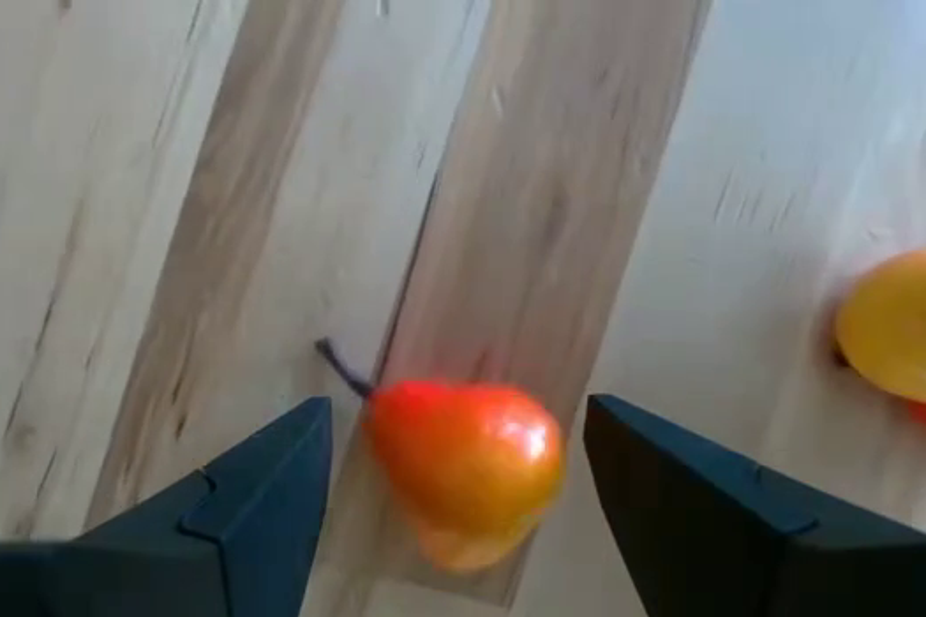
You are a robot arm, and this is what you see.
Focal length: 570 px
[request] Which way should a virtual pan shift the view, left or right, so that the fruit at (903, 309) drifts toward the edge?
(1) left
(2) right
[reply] 1
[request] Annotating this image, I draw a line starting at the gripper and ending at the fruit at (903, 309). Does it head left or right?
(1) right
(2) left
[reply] 1
